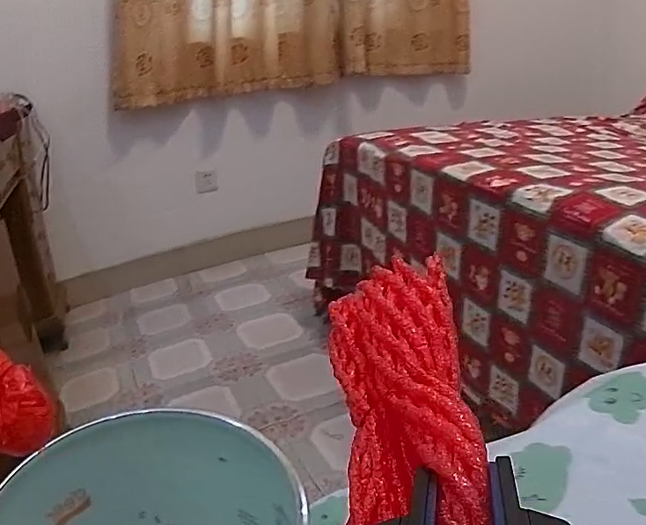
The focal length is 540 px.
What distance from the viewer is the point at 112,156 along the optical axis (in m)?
1.97

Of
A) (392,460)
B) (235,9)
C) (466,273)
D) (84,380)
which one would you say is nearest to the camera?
(392,460)

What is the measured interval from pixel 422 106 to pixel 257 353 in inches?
56.46

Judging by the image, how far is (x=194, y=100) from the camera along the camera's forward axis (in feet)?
6.65

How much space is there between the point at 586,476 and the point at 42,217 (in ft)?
6.75

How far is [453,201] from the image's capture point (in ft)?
3.18

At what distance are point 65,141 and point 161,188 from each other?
1.465 feet

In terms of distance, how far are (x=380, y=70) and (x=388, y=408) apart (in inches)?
88.67

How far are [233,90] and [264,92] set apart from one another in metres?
0.18

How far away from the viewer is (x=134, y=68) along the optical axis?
181.8 centimetres

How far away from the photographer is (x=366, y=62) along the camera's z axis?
2.13m

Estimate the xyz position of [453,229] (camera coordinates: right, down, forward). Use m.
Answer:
(0.239, -0.063, 0.988)

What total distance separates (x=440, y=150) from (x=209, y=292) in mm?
1173

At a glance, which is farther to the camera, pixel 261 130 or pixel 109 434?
pixel 261 130

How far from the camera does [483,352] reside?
3.192 ft

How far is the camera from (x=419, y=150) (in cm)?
113.2

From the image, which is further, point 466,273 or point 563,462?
point 466,273

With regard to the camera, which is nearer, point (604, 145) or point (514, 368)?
point (514, 368)

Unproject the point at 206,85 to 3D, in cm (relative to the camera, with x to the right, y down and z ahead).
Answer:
(-46.3, -67.0, 196.3)

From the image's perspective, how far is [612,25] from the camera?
2567 millimetres

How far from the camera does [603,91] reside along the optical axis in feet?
8.95

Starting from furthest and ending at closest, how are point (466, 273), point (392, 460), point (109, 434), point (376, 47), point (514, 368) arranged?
1. point (376, 47)
2. point (466, 273)
3. point (514, 368)
4. point (109, 434)
5. point (392, 460)

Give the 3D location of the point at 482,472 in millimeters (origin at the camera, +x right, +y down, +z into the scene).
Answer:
(34, 46, 109)
